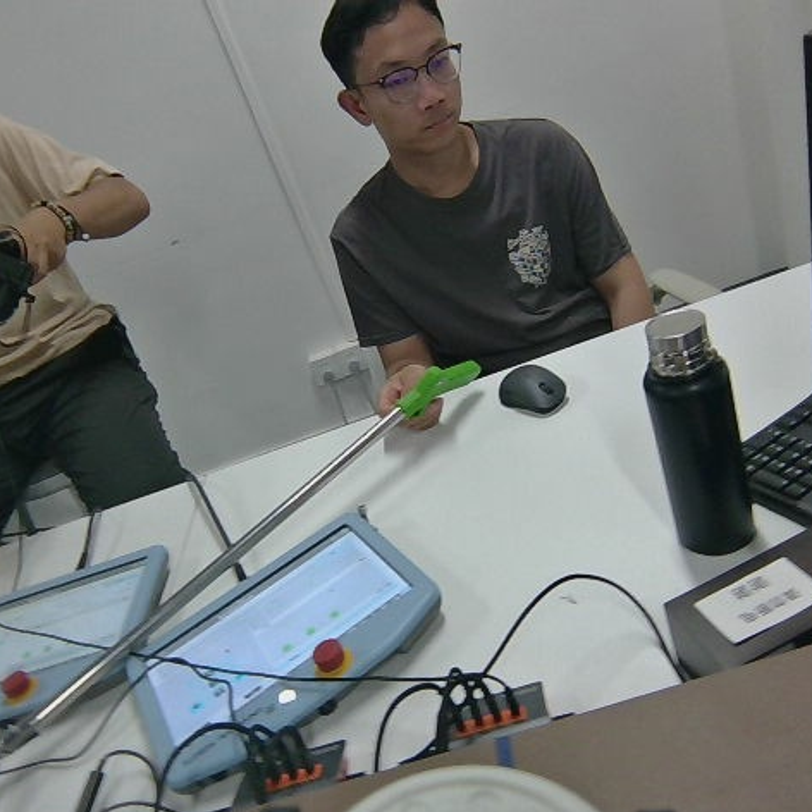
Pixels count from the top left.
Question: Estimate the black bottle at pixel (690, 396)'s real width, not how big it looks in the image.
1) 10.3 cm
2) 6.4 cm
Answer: 2

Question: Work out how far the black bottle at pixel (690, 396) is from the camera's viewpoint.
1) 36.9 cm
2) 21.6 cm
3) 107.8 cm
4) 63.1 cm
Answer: 4

